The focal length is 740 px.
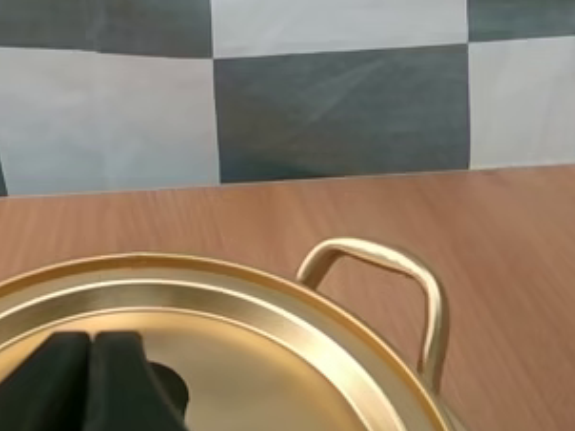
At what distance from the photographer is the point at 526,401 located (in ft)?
1.049

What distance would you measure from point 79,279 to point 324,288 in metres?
0.158

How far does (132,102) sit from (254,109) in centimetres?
7.7

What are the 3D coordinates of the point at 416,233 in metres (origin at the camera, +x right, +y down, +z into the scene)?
(0.069, 0.009, 0.423)

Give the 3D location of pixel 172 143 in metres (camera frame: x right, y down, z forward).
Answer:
(-0.074, -0.046, 0.470)

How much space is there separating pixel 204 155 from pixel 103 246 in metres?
0.099

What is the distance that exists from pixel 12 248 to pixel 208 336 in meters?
0.206

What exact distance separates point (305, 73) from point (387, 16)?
5.9cm

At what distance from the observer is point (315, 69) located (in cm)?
45.4

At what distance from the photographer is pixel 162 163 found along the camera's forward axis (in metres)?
0.477

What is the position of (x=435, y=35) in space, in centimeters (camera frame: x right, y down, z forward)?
(8.8, -10.9, 45.9)

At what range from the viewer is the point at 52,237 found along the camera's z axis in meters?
0.413

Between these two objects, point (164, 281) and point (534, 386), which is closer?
point (164, 281)

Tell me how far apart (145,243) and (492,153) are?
0.226 m

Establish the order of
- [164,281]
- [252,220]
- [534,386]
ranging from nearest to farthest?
[164,281]
[534,386]
[252,220]

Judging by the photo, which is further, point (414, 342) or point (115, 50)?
point (115, 50)

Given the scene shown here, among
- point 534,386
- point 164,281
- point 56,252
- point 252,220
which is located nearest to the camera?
point 164,281

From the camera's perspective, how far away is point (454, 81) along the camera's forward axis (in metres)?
0.469

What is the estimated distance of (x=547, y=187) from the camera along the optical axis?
46.4cm

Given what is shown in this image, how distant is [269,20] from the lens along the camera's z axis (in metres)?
0.439

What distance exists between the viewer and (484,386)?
326 millimetres

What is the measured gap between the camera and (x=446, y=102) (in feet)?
1.550

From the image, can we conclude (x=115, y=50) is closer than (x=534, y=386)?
No
